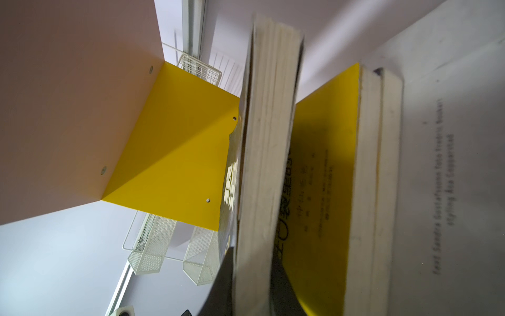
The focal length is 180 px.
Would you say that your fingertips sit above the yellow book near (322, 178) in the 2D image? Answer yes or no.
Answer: No
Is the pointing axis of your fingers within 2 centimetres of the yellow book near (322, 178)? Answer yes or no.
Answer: No
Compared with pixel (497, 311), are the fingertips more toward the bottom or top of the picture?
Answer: Top
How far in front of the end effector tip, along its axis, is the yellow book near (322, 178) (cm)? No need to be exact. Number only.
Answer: 3
